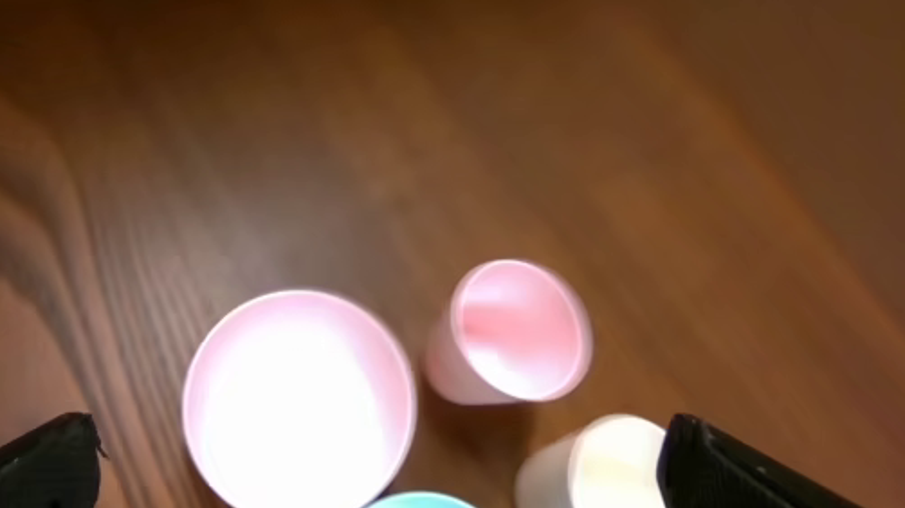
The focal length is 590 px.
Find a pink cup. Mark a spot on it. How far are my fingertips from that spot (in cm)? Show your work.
Where the fingertips would meet: pixel (378, 442), depth: about 9.5 cm
Pink cup: pixel (514, 330), depth: about 36.5 cm
Forward = object depth - fingertip depth = 36.5 - 9.5 = 27.0 cm
Right of the fingertips: about 8.2 cm
Down from the fingertips: about 2.5 cm
Straight-line distance = sqrt(forward^2 + right^2 + down^2) = sqrt(27.0^2 + 8.2^2 + 2.5^2) = 28.3 cm
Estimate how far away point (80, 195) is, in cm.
36.7
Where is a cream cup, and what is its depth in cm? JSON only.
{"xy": [599, 483], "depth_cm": 28.9}
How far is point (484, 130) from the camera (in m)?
0.483
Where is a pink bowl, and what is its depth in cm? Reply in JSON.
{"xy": [298, 404], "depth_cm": 34.4}
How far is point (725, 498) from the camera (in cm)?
7.8
